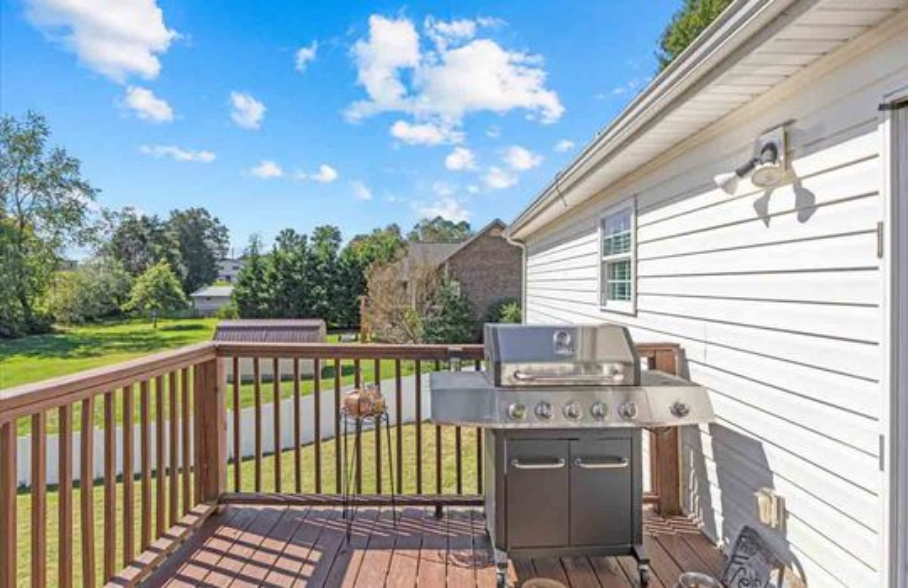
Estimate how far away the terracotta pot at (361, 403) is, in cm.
337.1
